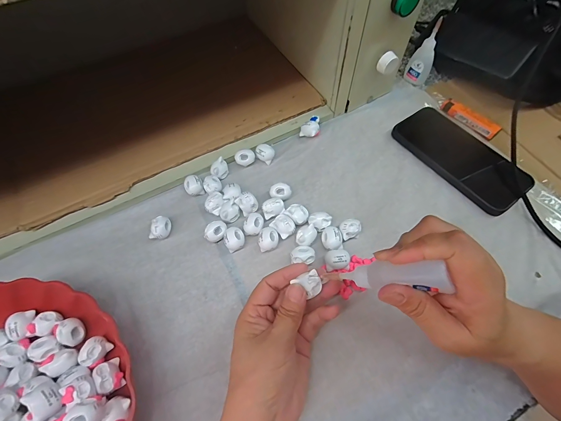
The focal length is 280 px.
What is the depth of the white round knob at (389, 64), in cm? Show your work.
Edges: (388, 51), (388, 75)
Physical span ≈ 3.1 cm
Apparent span = 75 - 51 = 24 px
Depth = focal length * physical span / apparent span = 280 * 3.1 / 24 = 36.2 cm
